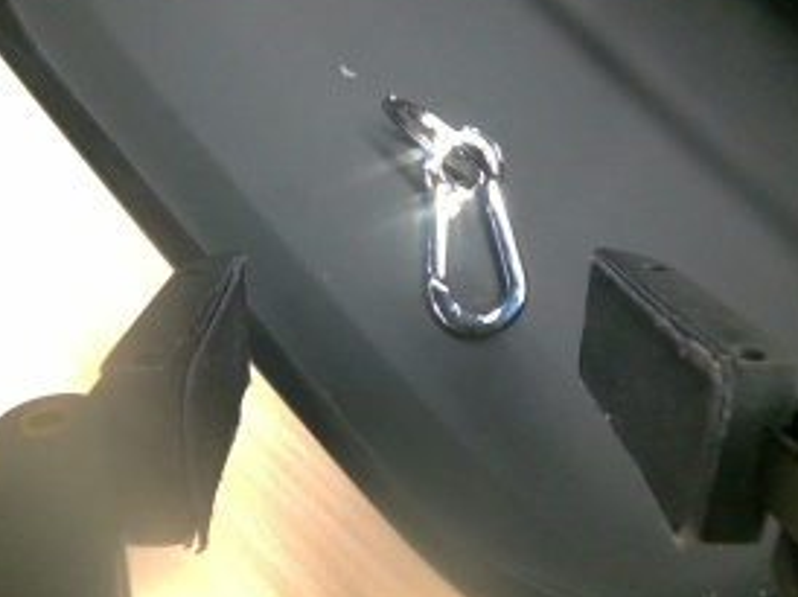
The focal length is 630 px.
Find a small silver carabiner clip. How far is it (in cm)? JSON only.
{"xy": [461, 155], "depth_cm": 15.6}
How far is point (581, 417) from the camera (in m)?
0.151
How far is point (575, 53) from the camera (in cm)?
15.7
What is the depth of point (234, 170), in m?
0.158
